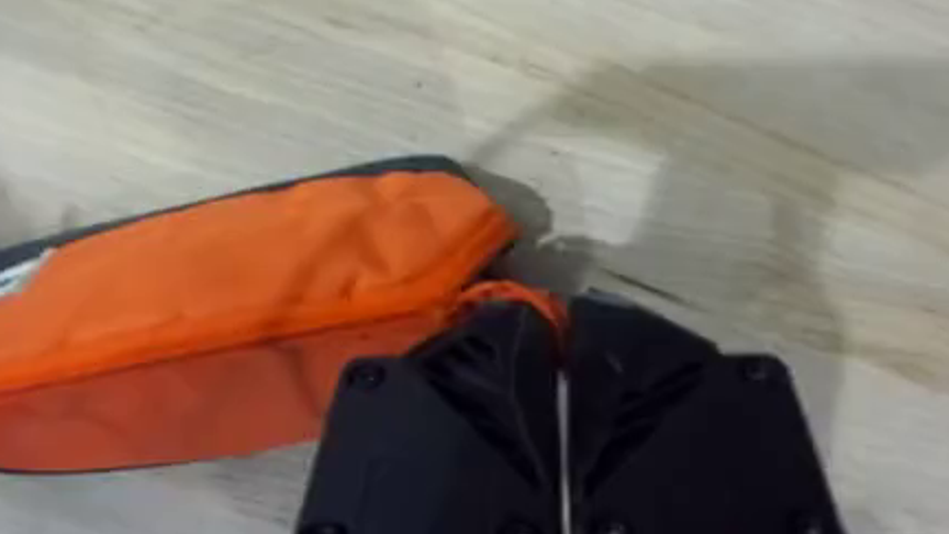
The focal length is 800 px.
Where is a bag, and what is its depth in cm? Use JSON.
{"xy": [179, 313], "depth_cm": 21.9}
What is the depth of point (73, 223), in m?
0.305
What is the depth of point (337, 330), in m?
0.216
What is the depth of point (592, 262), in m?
0.289
